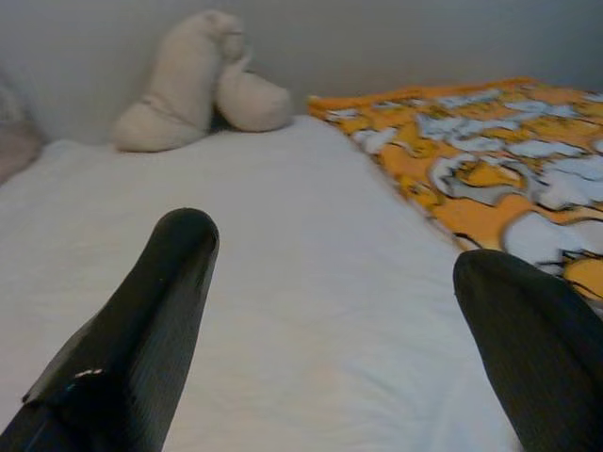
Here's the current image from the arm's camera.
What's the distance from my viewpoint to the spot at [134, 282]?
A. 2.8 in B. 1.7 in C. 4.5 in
A.

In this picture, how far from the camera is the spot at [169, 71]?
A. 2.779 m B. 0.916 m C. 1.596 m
B.

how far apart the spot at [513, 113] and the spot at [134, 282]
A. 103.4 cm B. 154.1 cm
A.

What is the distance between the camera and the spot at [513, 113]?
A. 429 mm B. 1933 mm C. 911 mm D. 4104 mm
C.

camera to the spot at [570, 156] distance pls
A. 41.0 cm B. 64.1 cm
B.

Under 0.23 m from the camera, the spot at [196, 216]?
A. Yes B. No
A.

